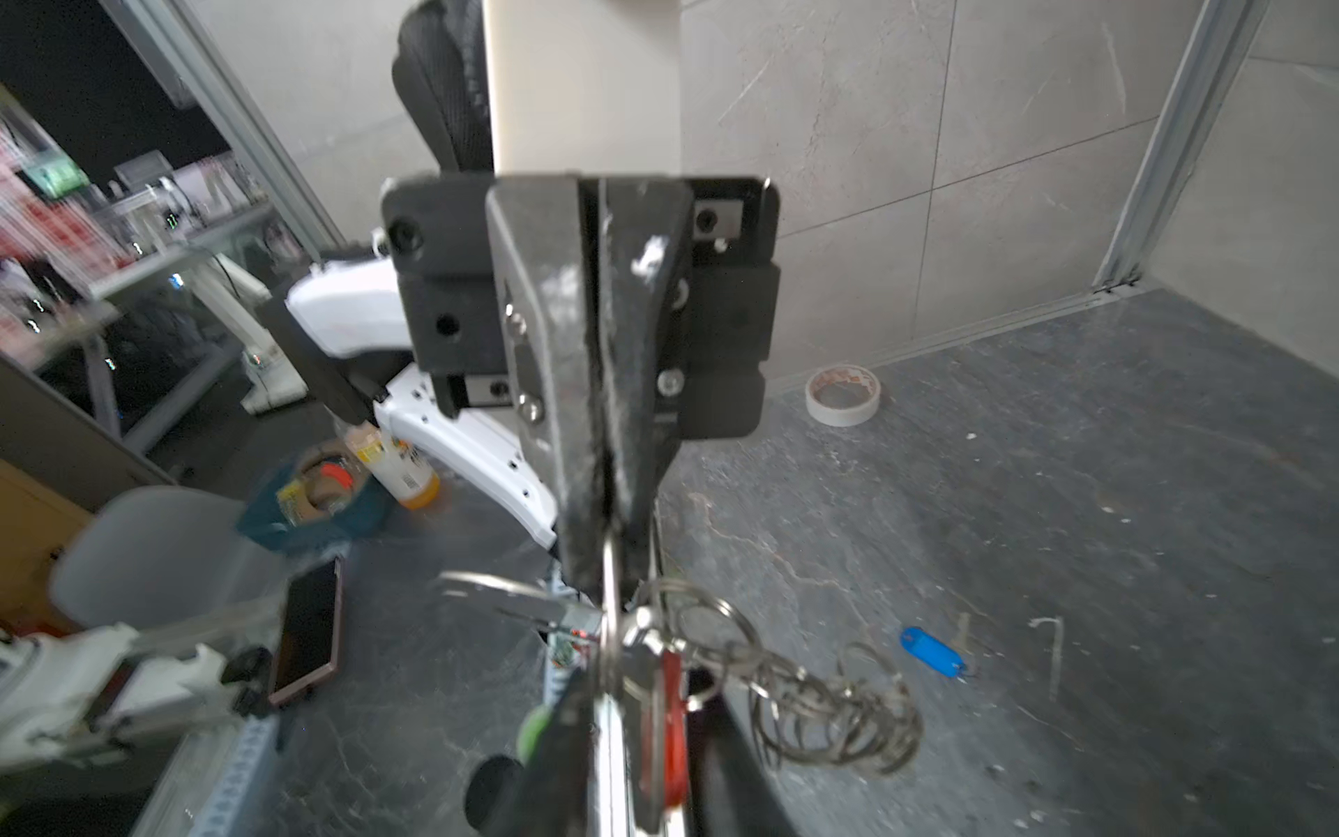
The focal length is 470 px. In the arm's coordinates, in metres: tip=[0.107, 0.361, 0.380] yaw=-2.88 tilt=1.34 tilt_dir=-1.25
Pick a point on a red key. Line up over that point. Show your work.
Red key: pixel (676, 740)
Where the gripper would land: (633, 686)
Error right in the image ~ 0.009 m
Error up in the image ~ -0.012 m
Image right, in the arm's axes = (cos(yaw), sin(yaw)) = (cos(-2.88), sin(-2.88)) = (-0.966, -0.259)
Image up, in the arm's axes = (-sin(yaw), cos(yaw)) = (0.259, -0.966)
Move = error right * image right + error up * image up = 0.009 * (-0.966, -0.259) + (-0.012) * (0.259, -0.966) = (-0.012, 0.009) m
Target = tip + move = (0.107, 0.361) + (-0.012, 0.009) = (0.095, 0.370) m
Length of the move = sqrt((-0.012)**2 + 0.009**2) = 0.015 m
Lined up before the move (within 0.02 m)? 0.015 < 0.02, so yes
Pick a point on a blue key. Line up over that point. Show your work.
Blue key: pixel (931, 652)
Where the gripper would land: (633, 686)
Error right in the image ~ 0.174 m
Error up in the image ~ 0.143 m
Image right, in the arm's axes = (cos(yaw), sin(yaw)) = (cos(-2.88), sin(-2.88)) = (-0.966, -0.259)
Image up, in the arm's axes = (-sin(yaw), cos(yaw)) = (0.259, -0.966)
Move = error right * image right + error up * image up = 0.174 * (-0.966, -0.259) + 0.143 * (0.259, -0.966) = (-0.131, -0.183) m
Target = tip + move = (0.107, 0.361) + (-0.131, -0.183) = (-0.024, 0.178) m
Length of the move = sqrt((-0.131)**2 + (-0.183)**2) = 0.225 m
Lined up before the move (within 0.02 m)? 0.225 >= 0.02, so no
